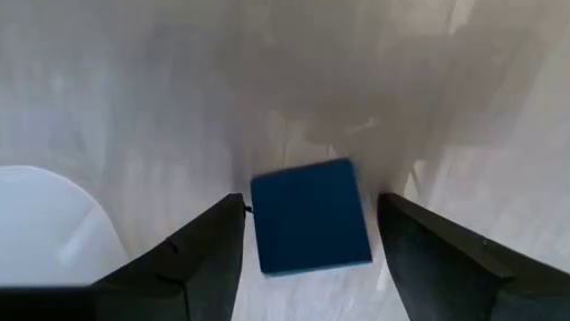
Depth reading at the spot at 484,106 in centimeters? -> 8.9 cm
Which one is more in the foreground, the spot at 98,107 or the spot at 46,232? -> the spot at 98,107
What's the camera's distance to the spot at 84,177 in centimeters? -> 10.8 cm
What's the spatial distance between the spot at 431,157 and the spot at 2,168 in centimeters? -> 12.7 cm
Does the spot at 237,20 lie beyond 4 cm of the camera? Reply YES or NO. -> YES
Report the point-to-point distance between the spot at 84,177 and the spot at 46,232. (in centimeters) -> 3.1 cm
